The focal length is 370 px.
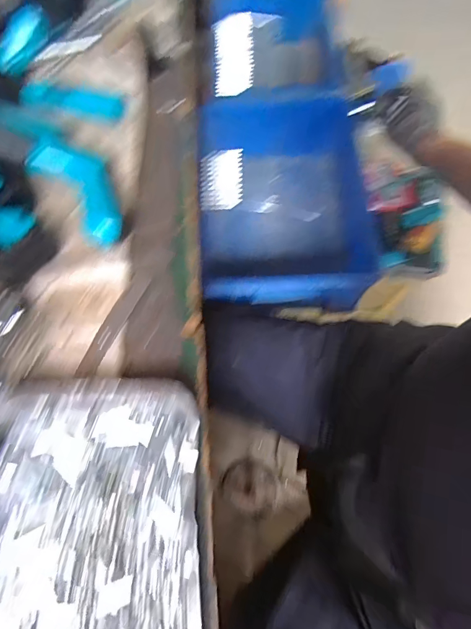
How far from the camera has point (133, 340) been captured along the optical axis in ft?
1.20

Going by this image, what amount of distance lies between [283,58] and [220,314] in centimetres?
73.3

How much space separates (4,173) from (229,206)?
1.569ft

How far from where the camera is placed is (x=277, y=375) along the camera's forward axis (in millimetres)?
499

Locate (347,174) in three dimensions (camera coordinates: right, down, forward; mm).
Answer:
(229, -286, 748)

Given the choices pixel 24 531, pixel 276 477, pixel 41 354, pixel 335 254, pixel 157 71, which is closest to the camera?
pixel 24 531

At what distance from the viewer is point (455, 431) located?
280 mm

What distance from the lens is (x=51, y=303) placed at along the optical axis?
0.37m

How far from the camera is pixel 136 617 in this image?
281mm

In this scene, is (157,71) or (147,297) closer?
(147,297)

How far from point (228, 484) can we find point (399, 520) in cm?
58.2

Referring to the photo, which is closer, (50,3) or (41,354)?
(41,354)

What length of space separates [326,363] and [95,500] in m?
0.32

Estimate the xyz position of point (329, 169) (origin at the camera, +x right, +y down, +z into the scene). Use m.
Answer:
(0.197, -0.304, 0.768)

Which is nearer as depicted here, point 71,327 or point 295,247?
point 71,327

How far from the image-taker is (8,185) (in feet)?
1.24

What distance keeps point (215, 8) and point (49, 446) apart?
3.407 feet

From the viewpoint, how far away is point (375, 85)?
80.5cm

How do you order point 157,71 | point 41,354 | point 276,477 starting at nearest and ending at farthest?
point 41,354
point 157,71
point 276,477

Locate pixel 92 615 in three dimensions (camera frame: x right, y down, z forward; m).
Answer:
(-0.112, 0.234, 0.284)

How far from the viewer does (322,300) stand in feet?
2.07

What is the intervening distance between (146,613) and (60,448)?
0.14m

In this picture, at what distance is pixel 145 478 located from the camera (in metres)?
0.31
